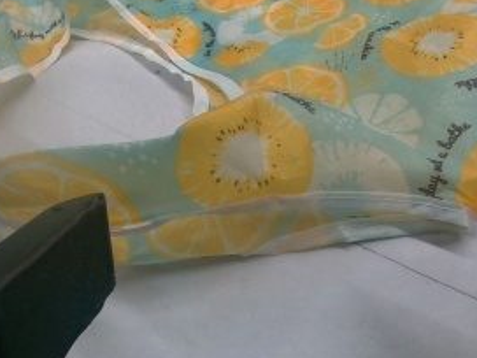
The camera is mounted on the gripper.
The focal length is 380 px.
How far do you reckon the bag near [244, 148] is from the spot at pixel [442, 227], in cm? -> Roughly 8.0 cm
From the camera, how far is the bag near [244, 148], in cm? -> Roughly 12.2 cm
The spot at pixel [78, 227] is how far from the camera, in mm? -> Roughly 77 mm
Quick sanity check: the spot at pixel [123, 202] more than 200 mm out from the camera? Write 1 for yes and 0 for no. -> 0
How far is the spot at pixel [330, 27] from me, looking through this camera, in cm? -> Roughly 21.6 cm
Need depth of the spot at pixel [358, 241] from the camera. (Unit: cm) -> Roughly 14.4 cm
